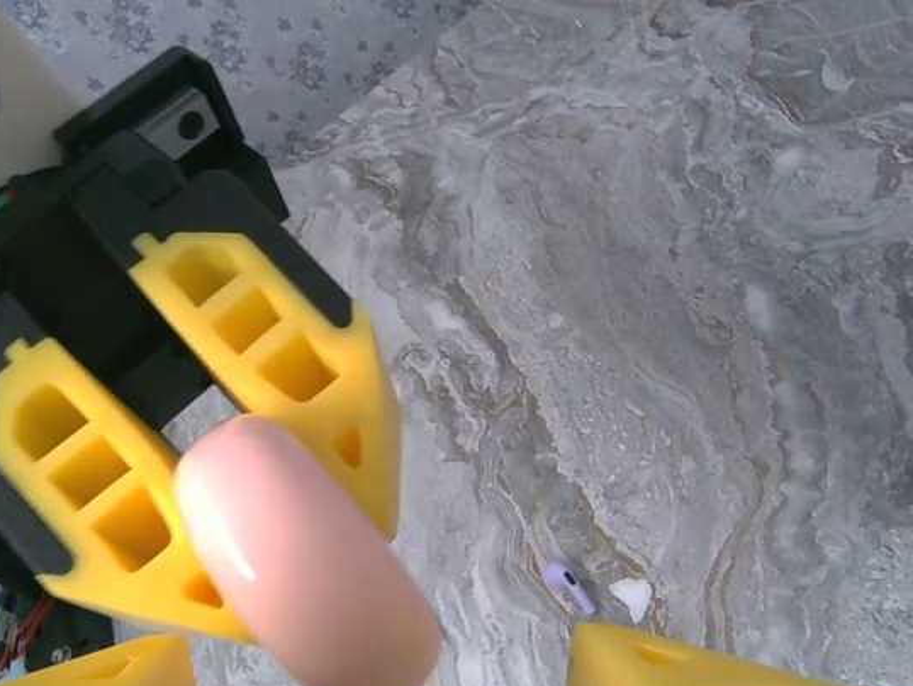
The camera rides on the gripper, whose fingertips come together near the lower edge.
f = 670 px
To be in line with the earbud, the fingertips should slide 3.7 inches to the right.
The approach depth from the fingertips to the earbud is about 7.8 inches.
